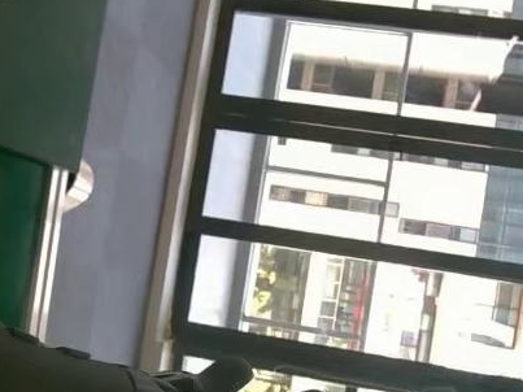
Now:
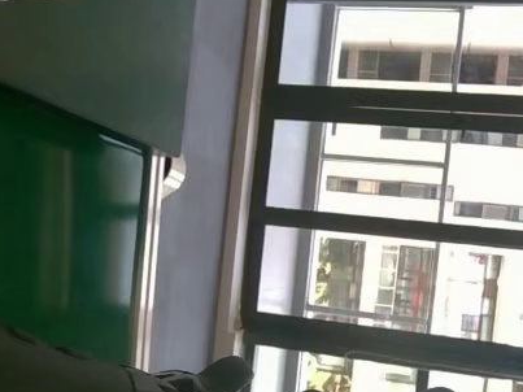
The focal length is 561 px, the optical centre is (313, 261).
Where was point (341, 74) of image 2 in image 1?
[293, 86]
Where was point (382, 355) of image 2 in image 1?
[312, 370]
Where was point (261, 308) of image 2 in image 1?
[193, 318]
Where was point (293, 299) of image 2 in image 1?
[229, 309]
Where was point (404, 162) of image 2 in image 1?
[347, 179]
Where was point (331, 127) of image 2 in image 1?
[277, 139]
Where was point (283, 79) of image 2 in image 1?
[227, 89]
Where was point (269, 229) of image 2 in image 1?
[205, 238]
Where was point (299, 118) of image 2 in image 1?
[240, 130]
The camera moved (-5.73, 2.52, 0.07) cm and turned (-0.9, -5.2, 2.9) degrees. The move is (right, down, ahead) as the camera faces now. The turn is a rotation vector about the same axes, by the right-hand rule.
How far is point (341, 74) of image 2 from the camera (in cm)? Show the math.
Same point in image 1: (293, 86)
Lens distortion: small
Corrected for the turn = (293, 86) rotated by (0.9, 5.2, -2.9) degrees = (335, 76)
Parallax in x = 335 - 341 = -6 px, too small to triangulate
Depth by eye: about 267.8 cm
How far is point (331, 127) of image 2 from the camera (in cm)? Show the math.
Same point in image 1: (277, 139)
Lens distortion: small
Corrected for the turn = (277, 139) rotated by (0.9, 5.2, -2.9) degrees = (322, 131)
Parallax in x = 322 - 331 = -9 px, too small to triangulate
Depth by eye: about 265.5 cm
